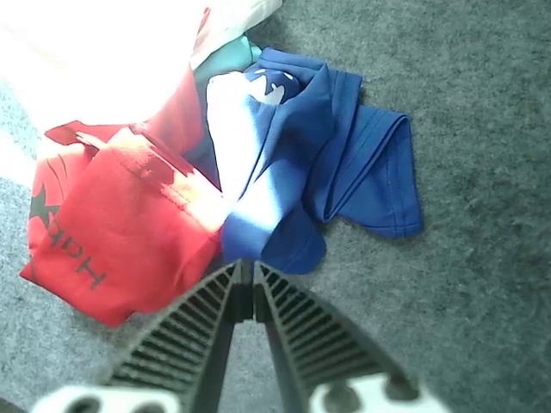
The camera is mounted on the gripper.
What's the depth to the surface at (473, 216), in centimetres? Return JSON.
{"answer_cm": 27.2}
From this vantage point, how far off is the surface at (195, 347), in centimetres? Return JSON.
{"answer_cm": 9.3}
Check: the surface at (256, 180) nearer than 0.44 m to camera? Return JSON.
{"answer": true}
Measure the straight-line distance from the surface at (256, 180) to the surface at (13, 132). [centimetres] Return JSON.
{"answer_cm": 24.9}
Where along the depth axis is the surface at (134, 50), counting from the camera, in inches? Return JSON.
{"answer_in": 8.2}
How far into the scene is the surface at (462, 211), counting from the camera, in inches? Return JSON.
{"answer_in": 10.8}
